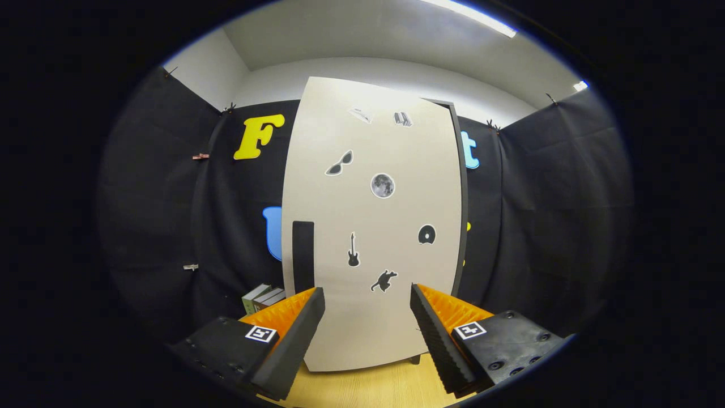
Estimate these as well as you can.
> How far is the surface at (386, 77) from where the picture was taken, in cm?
105.6
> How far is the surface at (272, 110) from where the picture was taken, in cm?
88.5
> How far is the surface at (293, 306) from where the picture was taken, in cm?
11.4
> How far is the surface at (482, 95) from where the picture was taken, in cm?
110.5
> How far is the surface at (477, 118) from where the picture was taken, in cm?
109.6
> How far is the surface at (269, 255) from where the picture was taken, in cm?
82.2
